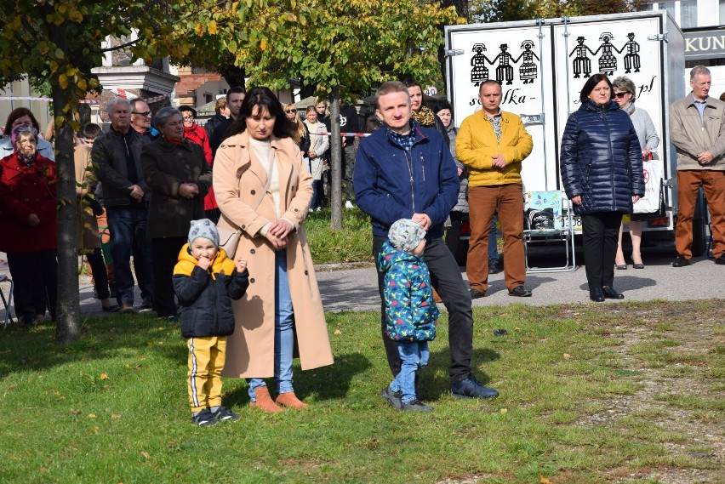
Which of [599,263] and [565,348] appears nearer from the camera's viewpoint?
[565,348]

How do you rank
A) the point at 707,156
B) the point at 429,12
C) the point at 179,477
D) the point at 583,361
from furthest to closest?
the point at 429,12
the point at 707,156
the point at 583,361
the point at 179,477

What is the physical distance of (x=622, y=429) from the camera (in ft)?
21.9

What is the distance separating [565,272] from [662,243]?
140 inches

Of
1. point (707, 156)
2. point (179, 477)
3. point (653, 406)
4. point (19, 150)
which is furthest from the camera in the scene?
point (707, 156)

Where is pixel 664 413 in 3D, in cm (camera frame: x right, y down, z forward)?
(179, 102, 704)

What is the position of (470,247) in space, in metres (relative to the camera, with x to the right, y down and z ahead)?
(1.14, 0.05, 12.55)

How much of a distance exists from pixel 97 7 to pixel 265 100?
337 centimetres

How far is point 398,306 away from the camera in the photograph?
716cm

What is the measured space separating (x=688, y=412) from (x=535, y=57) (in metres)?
8.52

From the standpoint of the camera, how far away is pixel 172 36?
33.2 feet

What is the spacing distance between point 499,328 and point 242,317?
349 centimetres

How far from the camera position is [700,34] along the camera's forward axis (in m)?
37.6

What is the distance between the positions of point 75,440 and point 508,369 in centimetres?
322

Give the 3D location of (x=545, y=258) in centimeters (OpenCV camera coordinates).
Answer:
(260, 23, 1680)

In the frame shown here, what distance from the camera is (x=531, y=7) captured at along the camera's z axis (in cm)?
3350

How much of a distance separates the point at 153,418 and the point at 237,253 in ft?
3.75

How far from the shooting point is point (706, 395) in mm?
7500

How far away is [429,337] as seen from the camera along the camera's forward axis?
720 centimetres

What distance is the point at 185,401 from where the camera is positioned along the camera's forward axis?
7.81 meters

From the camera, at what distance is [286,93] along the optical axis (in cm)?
5197

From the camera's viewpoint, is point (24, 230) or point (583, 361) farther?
point (24, 230)
